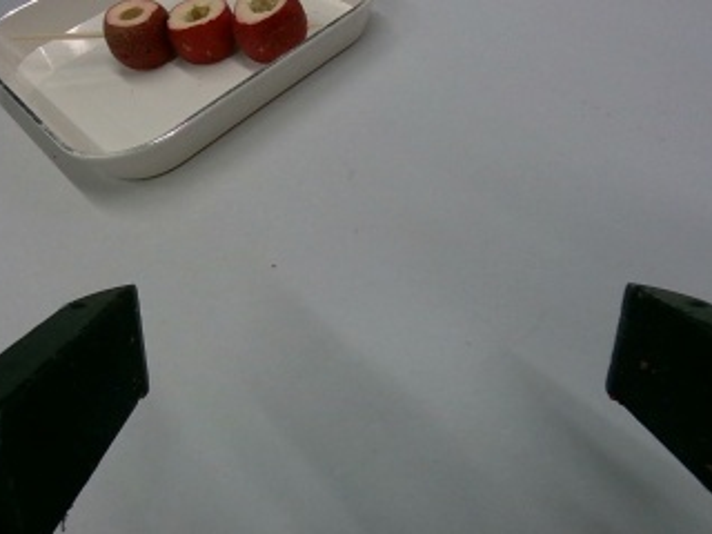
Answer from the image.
Q: Work out which of pixel 597,252 and pixel 352,52 is closer to the camera.
A: pixel 597,252
Q: The fruit side-on seen at 203,30 and pixel 352,52: distance? Round it.
A: 6 cm
Q: Measure the straight-line distance from pixel 70,219 to pixel 165,243. Round it.
A: 4 cm
Q: What's the camera's distance to the fruit side-on seen at 203,30? Round it.
A: 20 cm
